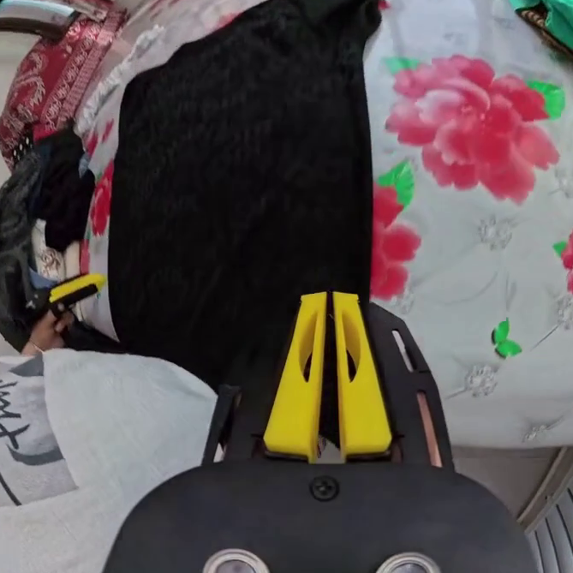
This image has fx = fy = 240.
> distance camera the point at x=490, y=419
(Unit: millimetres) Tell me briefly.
159 millimeters.
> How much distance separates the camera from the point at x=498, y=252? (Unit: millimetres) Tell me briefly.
That's 165 millimeters.
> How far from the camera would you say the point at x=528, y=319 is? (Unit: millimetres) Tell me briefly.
The camera is 149 millimeters from the point at x=528, y=319.
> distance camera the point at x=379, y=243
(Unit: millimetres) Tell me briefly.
219 millimeters or so.
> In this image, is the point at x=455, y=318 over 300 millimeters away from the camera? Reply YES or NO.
NO
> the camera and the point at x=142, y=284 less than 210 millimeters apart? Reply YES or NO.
NO
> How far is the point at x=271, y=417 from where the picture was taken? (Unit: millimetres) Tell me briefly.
The depth is 64 millimeters.
